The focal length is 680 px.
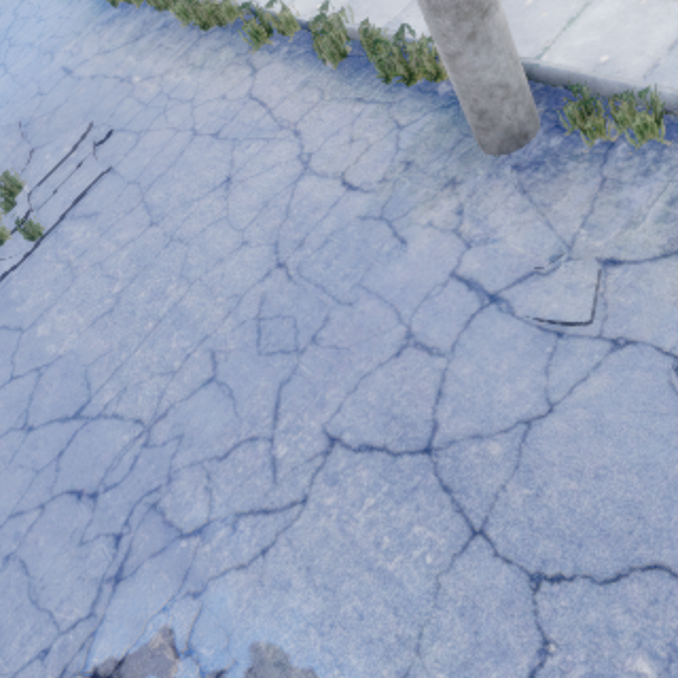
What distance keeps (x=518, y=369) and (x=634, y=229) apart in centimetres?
117

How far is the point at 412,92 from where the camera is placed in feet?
20.1

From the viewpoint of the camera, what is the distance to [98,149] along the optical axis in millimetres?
8663

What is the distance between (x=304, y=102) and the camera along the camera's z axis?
692 cm

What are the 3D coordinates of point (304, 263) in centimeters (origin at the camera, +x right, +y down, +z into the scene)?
(-26, -60, 552)

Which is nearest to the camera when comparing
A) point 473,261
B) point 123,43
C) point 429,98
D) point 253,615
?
point 253,615

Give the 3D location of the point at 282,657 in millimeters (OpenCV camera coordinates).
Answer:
(-296, 1765, 3734)

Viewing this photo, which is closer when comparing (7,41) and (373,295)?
(373,295)

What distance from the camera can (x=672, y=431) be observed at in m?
3.36

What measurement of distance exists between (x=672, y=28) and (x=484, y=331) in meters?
2.84

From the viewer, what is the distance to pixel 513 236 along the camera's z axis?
455 cm

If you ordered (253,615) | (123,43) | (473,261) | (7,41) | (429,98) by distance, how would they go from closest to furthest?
(253,615), (473,261), (429,98), (123,43), (7,41)

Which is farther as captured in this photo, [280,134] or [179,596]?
[280,134]

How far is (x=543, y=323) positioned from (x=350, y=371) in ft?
4.38

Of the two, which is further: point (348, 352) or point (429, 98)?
point (429, 98)

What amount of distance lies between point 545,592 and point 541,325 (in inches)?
62.8

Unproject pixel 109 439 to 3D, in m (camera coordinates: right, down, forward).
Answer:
(-1.80, 0.80, 5.49)

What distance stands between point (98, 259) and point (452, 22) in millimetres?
4426

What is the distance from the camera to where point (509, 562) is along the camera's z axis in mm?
3402

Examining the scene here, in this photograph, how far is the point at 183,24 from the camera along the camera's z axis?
952 centimetres

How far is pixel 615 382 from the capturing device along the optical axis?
12.0 ft

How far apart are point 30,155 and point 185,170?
11.4 feet

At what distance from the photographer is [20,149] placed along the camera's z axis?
979cm
